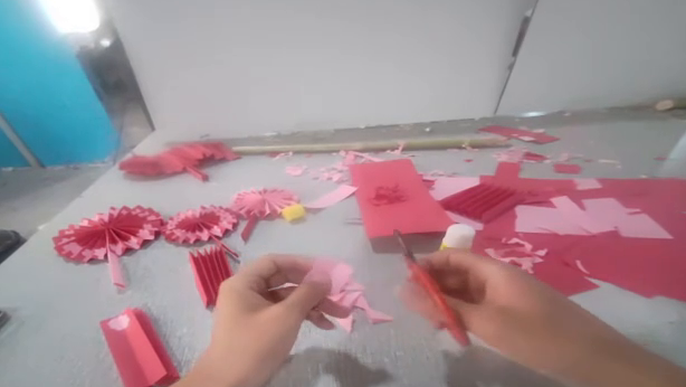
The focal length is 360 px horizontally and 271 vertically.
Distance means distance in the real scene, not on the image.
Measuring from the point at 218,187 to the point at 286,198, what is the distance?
144mm

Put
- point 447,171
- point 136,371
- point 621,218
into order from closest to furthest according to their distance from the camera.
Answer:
point 136,371 → point 621,218 → point 447,171

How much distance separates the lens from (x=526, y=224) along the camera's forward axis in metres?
0.495

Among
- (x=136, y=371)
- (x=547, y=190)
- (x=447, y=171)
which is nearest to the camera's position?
(x=136, y=371)

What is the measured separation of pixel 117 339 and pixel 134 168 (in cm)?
51.8

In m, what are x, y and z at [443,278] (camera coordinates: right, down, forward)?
(0.072, 0.084, 0.270)

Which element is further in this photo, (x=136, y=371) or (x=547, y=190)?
(x=547, y=190)

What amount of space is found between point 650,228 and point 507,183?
17.9 centimetres

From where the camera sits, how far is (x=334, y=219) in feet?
1.667

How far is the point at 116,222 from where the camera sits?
48.1 centimetres

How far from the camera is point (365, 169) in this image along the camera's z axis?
664mm

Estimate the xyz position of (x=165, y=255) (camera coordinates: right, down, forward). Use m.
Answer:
(-0.231, 0.105, 0.424)

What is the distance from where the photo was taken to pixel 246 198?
55.2 centimetres

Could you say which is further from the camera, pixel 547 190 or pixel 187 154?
pixel 187 154

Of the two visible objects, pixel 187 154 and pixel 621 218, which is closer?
pixel 621 218

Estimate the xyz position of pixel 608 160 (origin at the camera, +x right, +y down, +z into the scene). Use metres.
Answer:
(0.438, -0.067, 0.705)

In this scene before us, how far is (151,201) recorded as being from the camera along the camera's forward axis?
55.2 centimetres

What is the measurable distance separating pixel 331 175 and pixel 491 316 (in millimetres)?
466

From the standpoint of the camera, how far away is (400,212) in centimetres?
48.9

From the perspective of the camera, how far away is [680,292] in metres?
0.389

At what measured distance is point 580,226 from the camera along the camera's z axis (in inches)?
19.29

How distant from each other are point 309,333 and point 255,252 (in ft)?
0.505

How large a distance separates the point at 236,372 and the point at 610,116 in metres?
1.055
